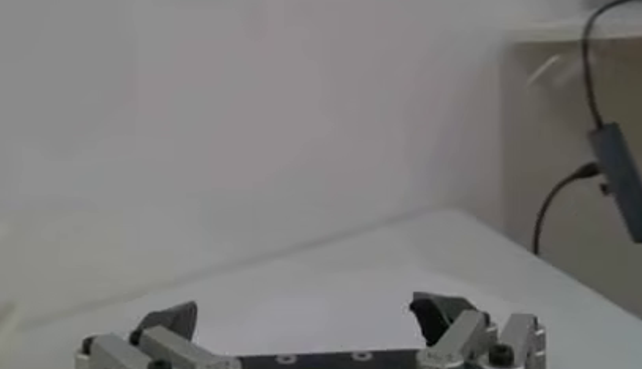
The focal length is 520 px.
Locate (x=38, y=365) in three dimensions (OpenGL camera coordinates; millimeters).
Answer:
(-313, -200, -554)

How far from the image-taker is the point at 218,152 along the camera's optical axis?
0.67 meters

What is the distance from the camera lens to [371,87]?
2.257ft

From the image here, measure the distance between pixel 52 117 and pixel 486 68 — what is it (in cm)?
55.9

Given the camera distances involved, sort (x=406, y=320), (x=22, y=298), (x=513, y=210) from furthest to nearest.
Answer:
(x=513, y=210), (x=22, y=298), (x=406, y=320)

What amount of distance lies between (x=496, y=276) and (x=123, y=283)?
0.47 meters

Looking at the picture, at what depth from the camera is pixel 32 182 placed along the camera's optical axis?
624 millimetres

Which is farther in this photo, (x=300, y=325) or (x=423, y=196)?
(x=423, y=196)

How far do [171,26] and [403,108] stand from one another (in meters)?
0.31

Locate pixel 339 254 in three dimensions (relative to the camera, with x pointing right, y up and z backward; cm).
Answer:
(2.3, -9.0, -67.6)

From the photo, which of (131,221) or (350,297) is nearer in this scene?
(350,297)

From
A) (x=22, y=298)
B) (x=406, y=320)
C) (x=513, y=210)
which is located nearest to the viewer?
(x=406, y=320)

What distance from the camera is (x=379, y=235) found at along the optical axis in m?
0.71

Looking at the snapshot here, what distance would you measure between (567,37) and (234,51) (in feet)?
1.26

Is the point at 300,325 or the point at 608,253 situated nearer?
the point at 300,325

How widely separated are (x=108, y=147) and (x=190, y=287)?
0.684ft

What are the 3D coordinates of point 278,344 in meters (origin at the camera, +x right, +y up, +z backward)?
(-0.041, -0.149, -0.487)

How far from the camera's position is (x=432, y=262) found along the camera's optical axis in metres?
0.60

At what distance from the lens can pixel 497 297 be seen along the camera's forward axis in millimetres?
502

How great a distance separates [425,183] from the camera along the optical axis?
739 mm

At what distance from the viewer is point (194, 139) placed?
655 millimetres

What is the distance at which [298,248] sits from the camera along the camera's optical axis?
0.72 m

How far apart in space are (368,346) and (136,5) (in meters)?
0.46
